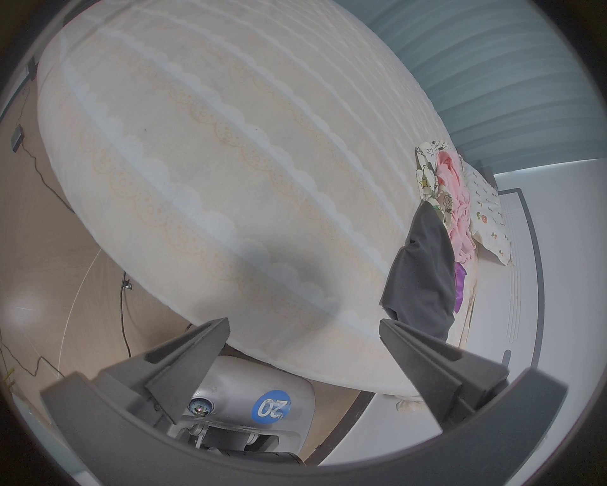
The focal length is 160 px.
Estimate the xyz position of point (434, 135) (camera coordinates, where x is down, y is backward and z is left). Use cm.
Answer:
(-40.6, -44.6, -49.9)

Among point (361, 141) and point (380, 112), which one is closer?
point (361, 141)

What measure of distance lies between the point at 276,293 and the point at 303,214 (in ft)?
0.216

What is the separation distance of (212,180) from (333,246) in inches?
4.42

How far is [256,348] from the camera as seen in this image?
116mm

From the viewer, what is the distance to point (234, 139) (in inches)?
4.24

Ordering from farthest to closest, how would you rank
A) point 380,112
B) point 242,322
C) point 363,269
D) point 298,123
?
point 380,112, point 363,269, point 298,123, point 242,322

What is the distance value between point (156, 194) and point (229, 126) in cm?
7.5

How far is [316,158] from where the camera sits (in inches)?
5.84

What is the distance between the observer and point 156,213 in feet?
0.268

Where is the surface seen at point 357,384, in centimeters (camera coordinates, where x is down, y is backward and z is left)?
(19.3, -17.4, -7.5)

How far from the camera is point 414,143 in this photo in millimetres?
298

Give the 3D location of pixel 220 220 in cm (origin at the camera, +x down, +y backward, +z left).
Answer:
(-1.5, -10.1, 5.4)

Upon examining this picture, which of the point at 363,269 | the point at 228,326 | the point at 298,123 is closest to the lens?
the point at 228,326

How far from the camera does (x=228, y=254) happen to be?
0.103 meters

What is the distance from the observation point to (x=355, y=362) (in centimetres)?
16.0

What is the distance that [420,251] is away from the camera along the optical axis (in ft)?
0.679

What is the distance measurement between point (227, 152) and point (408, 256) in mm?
246

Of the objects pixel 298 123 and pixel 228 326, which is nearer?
pixel 228 326

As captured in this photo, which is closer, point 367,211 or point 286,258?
point 286,258

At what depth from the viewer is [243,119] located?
0.368 feet

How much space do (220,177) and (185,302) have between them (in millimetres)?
89

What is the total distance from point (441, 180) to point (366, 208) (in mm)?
234
